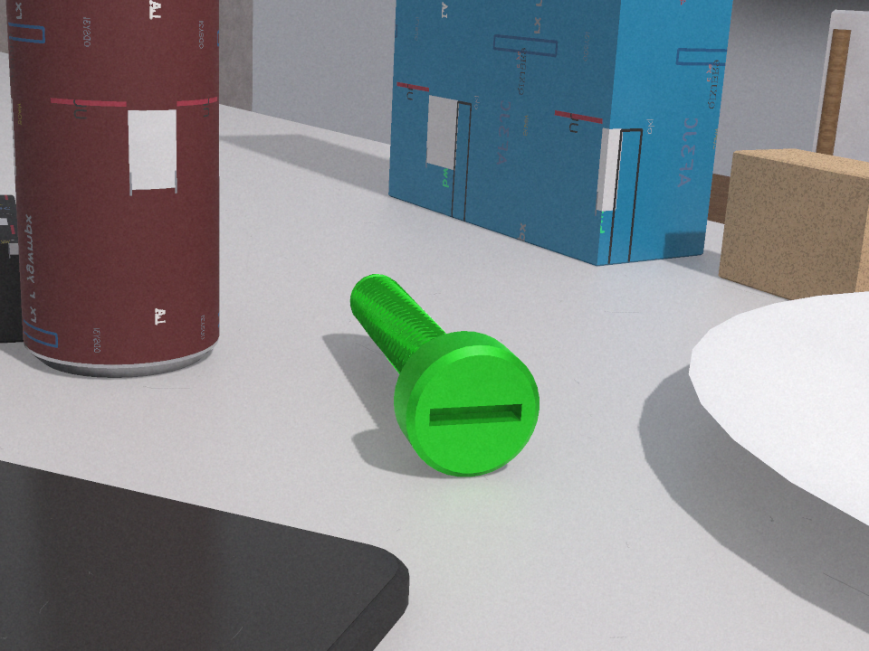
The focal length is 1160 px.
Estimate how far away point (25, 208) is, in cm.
29.8
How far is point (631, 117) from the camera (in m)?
0.451
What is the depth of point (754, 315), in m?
0.330
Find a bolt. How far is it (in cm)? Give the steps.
Pixel: (449, 383)
Opposite edges: (395, 410), (473, 332)
Size in the image = √((473 − 395)² + (410 − 332)²) = 110 px
Real size ≈ 2.4 cm
Distance from the camera = focal length × real size ÷ size in the image = 1160 × 2.4 ÷ 110 = 25.3 cm
